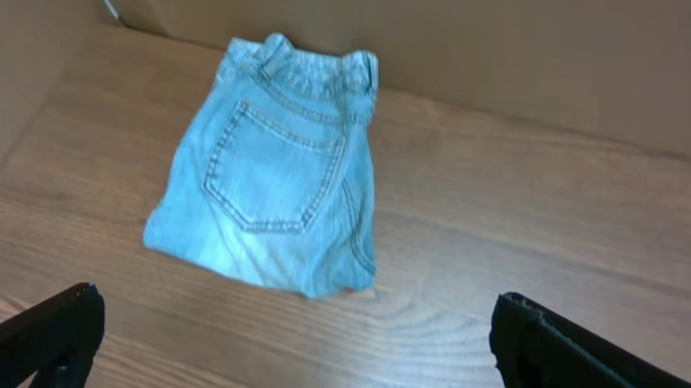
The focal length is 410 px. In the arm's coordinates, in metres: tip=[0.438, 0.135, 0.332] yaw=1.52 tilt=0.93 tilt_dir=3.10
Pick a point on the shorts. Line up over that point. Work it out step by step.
Shorts: pixel (261, 216)
Spot straight below the gripper: (302, 356)
Gap right in the image ≈ -0.040 m
Gap up in the image ≈ 0.124 m
Image right, in the arm's axes = (cos(yaw), sin(yaw)) = (cos(1.52), sin(1.52)) = (0.051, 0.999)
Image up, in the arm's axes = (-sin(yaw), cos(yaw)) = (-0.999, 0.051)
Move = gap right * image right + gap up * image up = -0.040 * (0.051, 0.999) + 0.124 * (-0.999, 0.051) = (-0.126, -0.034) m
New position = tip + move = (0.438, 0.135) + (-0.126, -0.034) = (0.312, 0.101) m
Length of the move = sqrt((-0.126)^2 + (-0.034)^2) = 0.131 m
Lined up before moving (within 0.02 m)? 0.131 >= 0.02, so no
